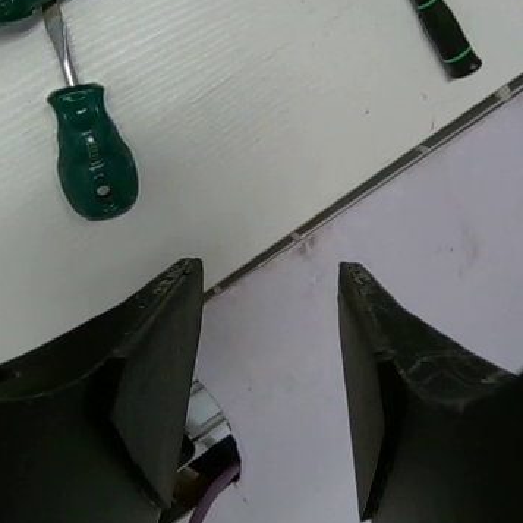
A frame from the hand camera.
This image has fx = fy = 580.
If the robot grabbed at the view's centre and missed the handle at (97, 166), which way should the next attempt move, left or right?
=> Left.
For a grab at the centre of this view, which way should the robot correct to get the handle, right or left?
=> Left.
